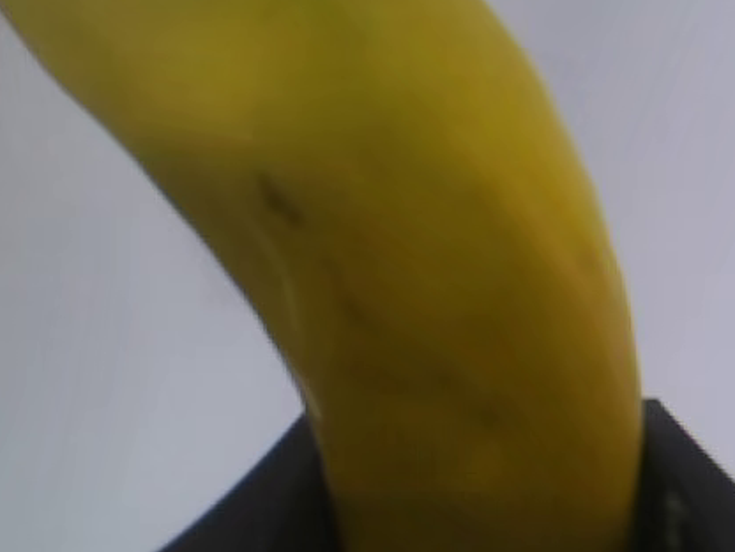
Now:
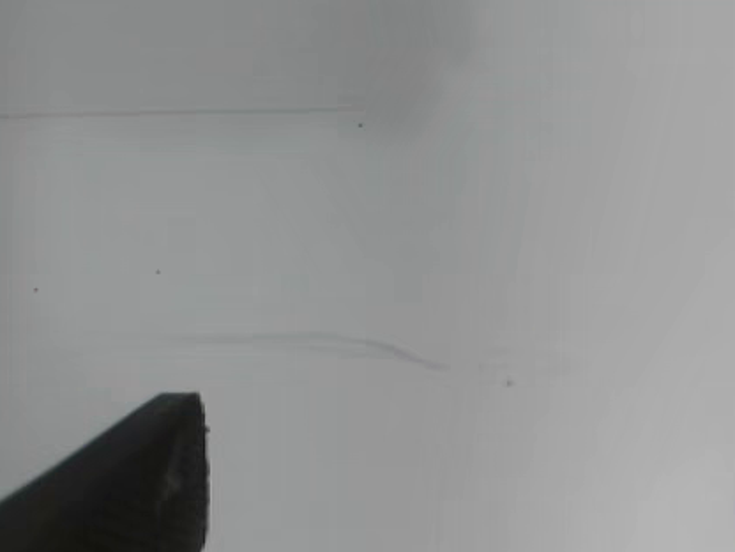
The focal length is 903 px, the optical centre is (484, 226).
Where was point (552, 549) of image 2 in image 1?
hidden
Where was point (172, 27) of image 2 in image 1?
out of view
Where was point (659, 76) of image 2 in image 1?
out of view
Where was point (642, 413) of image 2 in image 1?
[691, 391]
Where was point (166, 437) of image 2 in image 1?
on the gripper
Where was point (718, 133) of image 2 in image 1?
out of view
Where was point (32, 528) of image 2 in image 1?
on the gripper
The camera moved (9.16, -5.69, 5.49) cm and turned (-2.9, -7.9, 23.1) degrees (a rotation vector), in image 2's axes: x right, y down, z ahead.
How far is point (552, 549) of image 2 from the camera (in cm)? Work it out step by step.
Same point in image 1: hidden, so can't triangulate
Depth ~ 28.0 cm
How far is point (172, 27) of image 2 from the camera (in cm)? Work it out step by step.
Same point in image 1: out of view, so can't triangulate
Depth ~ 27.6 cm
